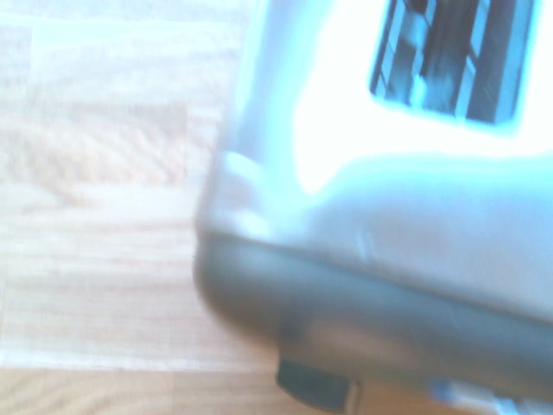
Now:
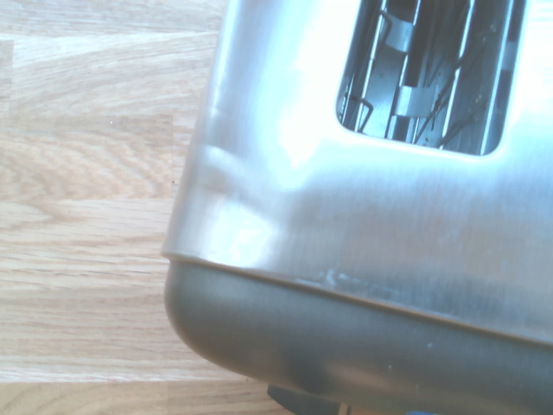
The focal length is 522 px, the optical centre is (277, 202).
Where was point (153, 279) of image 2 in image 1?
[162, 269]
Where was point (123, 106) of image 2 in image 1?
[139, 94]
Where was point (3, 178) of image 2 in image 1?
[16, 162]
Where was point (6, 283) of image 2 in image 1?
[16, 267]
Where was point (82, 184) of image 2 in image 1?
[95, 171]
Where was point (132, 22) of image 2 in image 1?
[151, 11]
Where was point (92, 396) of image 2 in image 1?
[97, 384]
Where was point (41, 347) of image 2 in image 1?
[48, 332]
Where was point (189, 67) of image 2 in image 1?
[206, 58]
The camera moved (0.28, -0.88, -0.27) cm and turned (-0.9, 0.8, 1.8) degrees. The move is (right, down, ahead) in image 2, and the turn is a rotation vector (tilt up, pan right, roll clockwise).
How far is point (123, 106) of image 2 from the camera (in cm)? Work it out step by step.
Same point in image 1: (139, 94)
Lens distortion: small
Without the rotation = (139, 94) rotated by (0.9, -0.8, -1.8) degrees = (127, 90)
Parallax in y = 90 - 106 = -16 px
Pixels from centre = 90 - 202 = -112 px
Depth = (focal length * move down - pixels from centre * move ahead) / parallax = (522 * (-0.88) - (-112) * (-0.27)) / (-16) = (-459.36 - 30.24) / (-16) = -489.6 / (-16) = 30.6 cm
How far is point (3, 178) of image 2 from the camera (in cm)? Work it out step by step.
Same point in image 1: (16, 162)
Lens distortion: small
Without the rotation = (16, 162) rotated by (0.9, -0.8, -1.8) degrees = (5, 162)
Parallax in y = 162 - 178 = -16 px
Pixels from centre = 162 - 202 = -40 px
Depth = (focal length * move down - pixels from centre * move ahead) / parallax = (522 * (-0.88) - (-40) * (-0.27)) / (-16) = (-459.36 - 10.8) / (-16) = -470.16 / (-16) = 29.4 cm
